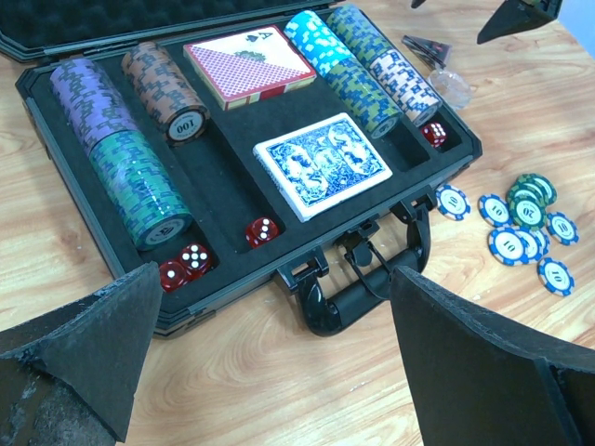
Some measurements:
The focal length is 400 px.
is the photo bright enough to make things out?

yes, it's brightly lit and the objects are easy to make out.

Compute the lateral displacement of the handle @ 362,283 from the center of the fingertips.

right: 6.4 cm

Tell me how far the end effector's fingertips are from the red card deck @ 249,68.

22.5 cm

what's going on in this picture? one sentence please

an open black case holding poker chips, dice and two decks of cards sits on a wooden surface, with some loose chips beside it and dark gripper fingers at the bottom.

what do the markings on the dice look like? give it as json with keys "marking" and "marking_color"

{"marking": "round dots", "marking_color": "white"}

